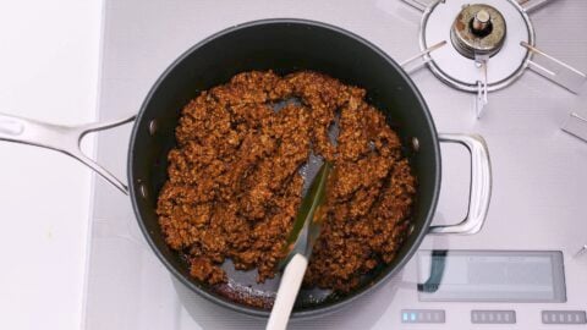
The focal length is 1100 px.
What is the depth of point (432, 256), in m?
1.03
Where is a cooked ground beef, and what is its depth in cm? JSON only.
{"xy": [267, 179], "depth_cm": 100.6}
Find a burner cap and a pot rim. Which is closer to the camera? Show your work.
Burner cap: at (478, 31), depth ~ 104.8 cm
Pot rim: at (294, 312), depth ~ 91.8 cm
Compare the depths: 91.8 < 104.8
Answer: pot rim
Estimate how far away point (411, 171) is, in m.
1.02
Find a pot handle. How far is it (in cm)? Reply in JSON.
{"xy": [476, 185], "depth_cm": 97.8}
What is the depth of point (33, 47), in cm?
109.6
